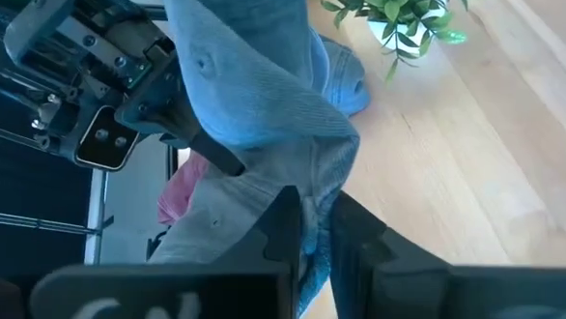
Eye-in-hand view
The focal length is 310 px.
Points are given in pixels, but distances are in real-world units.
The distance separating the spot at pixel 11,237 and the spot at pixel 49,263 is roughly 0.26 m.
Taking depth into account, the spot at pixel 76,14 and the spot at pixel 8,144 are 2.46 m apart.
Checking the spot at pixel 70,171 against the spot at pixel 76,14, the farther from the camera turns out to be the spot at pixel 70,171.
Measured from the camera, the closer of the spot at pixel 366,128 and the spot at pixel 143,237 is the spot at pixel 366,128.
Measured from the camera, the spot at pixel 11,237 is 1.84 m away.
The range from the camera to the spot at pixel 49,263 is 1.96 m.
